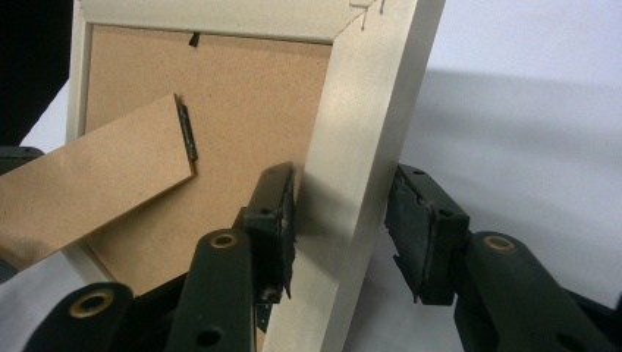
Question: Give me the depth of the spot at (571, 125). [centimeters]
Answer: 14.6 centimeters

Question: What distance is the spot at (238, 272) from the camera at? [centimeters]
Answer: 6.0 centimeters

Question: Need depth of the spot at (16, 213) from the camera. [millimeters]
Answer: 172 millimeters

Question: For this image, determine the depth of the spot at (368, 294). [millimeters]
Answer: 156 millimeters

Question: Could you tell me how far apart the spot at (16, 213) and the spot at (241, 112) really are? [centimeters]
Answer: 14.3 centimeters

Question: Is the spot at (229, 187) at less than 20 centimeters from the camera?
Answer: yes

